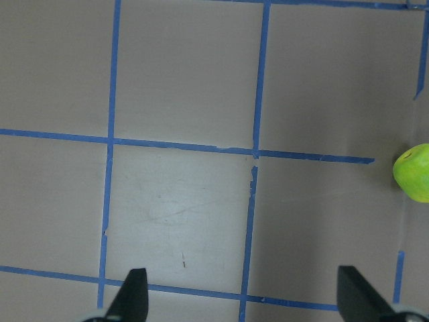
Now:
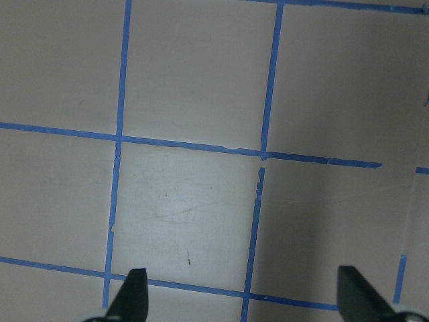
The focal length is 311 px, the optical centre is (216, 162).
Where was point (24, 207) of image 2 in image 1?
[16, 213]
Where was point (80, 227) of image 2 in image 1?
[73, 232]
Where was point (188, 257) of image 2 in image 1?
[182, 260]
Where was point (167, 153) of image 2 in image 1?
[159, 155]
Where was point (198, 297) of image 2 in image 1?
[193, 301]
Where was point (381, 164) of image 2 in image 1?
[373, 159]
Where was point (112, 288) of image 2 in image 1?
[106, 293]
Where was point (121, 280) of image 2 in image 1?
[116, 285]
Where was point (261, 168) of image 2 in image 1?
[254, 167]
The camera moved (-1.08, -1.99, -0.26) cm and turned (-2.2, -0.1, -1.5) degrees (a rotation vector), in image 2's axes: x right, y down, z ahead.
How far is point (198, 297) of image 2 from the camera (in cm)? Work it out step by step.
Match in image 1: (193, 301)
Lens distortion: small
Without the rotation = (193, 301) rotated by (2.2, 0.1, 1.5) degrees = (190, 286)
Disparity in y = 286 - 297 = -11 px
Pixels from centre = 286 - 162 = 124 px
Depth = (focal length * move down - pixels from centre * move ahead) / disparity = (311 * (-1.99) - 124 * (-0.26)) / (-11) = (-618.89 - (-32.24)) / (-11) = -586.65 / (-11) = 53.3 cm
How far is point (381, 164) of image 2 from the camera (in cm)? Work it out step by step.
Match in image 1: (373, 159)
Lens distortion: small
Without the rotation = (373, 159) rotated by (2.2, 0.1, 1.5) degrees = (374, 151)
Disparity in y = 151 - 164 = -13 px
Pixels from centre = 151 - 162 = -11 px
Depth = (focal length * move down - pixels from centre * move ahead) / disparity = (311 * (-1.99) - (-11) * (-0.26)) / (-13) = (-618.89 - 2.86) / (-13) = -621.75 / (-13) = 47.8 cm
